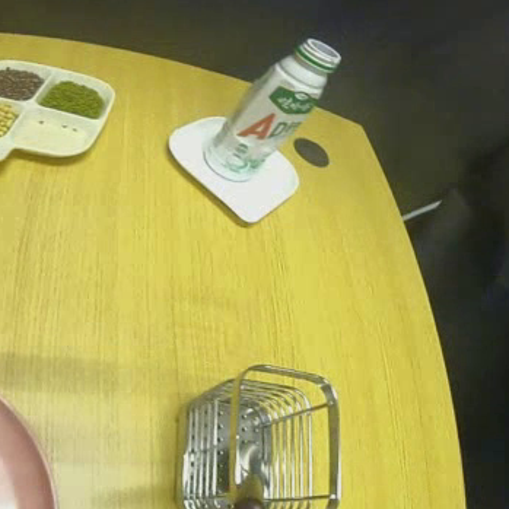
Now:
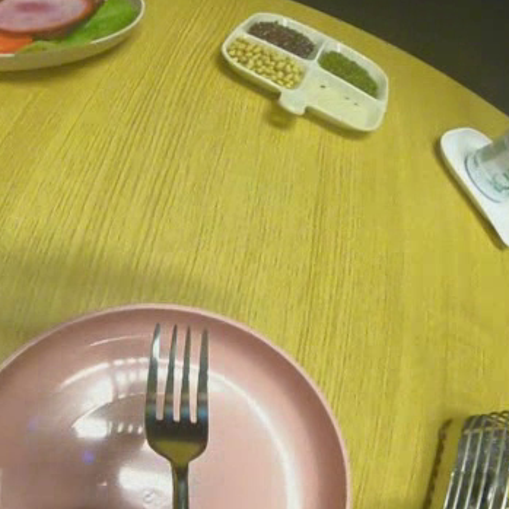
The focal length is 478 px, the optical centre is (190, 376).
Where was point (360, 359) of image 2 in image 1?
[72, 367]
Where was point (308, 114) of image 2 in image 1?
[16, 155]
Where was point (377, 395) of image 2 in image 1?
[95, 397]
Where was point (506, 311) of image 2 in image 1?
[255, 287]
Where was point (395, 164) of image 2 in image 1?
[115, 176]
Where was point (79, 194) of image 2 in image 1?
out of view
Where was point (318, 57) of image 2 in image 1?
[39, 93]
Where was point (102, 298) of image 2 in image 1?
out of view
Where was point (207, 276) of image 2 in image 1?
out of view
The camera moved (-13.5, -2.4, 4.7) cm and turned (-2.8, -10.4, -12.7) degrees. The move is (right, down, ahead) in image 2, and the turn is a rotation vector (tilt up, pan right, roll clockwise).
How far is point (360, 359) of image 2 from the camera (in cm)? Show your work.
Same point in image 1: (72, 367)
Lens distortion: too large to triangulate
Depth ≈ 31.3 cm
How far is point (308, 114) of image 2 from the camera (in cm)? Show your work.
Same point in image 1: (16, 155)
Lens distortion: too large to triangulate
Depth ≈ 35.6 cm
